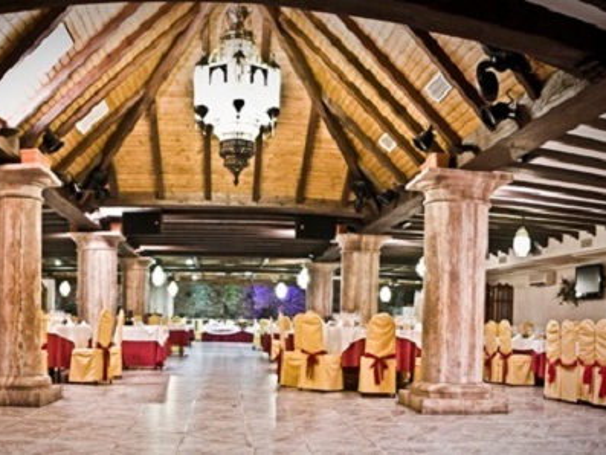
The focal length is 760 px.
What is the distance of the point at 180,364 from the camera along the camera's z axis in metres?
13.7

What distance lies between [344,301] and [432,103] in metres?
6.55

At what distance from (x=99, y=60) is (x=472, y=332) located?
5.04 m

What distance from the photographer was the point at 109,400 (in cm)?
789

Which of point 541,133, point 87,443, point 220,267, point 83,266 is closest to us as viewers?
point 87,443

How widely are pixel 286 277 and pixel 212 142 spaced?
16891 millimetres

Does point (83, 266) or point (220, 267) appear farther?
point (220, 267)

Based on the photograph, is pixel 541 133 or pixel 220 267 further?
pixel 220 267

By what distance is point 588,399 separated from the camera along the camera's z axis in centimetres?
875

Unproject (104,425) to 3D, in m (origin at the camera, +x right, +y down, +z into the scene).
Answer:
(-1.66, 1.66, 6.22)

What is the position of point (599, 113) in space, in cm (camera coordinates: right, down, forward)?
(212, -82, 566)

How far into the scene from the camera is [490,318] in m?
20.4

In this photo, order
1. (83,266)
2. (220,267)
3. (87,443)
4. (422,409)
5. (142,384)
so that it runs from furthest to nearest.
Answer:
1. (220,267)
2. (83,266)
3. (142,384)
4. (422,409)
5. (87,443)

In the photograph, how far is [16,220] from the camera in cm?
759

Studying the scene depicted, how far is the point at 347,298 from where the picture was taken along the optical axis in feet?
46.6

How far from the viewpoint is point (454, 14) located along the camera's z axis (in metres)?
4.20

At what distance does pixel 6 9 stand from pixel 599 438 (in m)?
5.49

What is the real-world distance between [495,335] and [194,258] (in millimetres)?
13872

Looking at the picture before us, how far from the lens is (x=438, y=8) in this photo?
4177mm

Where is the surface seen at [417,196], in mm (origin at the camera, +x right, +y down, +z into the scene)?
(1496, -412, 10162)

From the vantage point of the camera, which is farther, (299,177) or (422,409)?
(299,177)

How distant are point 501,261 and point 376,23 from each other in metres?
12.1

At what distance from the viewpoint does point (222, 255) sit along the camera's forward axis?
2127 cm
